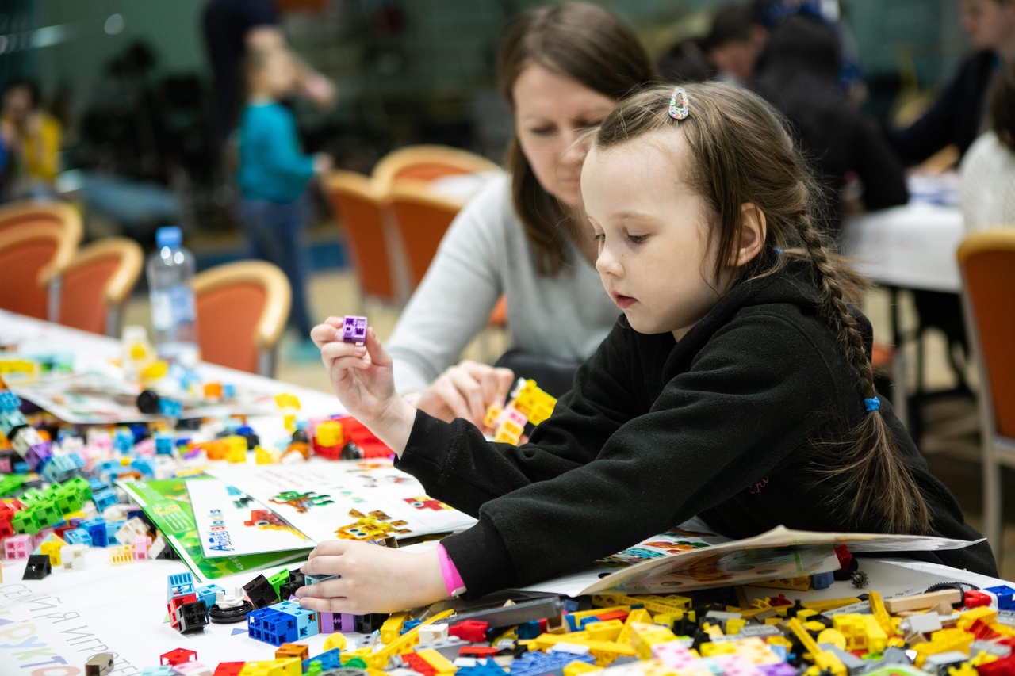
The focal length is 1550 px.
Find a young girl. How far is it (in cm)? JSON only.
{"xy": [663, 383], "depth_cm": 135.7}
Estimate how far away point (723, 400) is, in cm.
121.5
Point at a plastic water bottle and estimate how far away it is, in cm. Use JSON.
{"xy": [173, 299], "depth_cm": 216.7}
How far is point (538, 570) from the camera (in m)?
1.195
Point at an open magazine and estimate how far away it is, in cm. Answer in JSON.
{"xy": [725, 559], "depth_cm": 124.5}
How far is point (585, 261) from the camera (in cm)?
190.1
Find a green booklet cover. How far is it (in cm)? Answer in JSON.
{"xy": [185, 532], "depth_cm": 135.1}
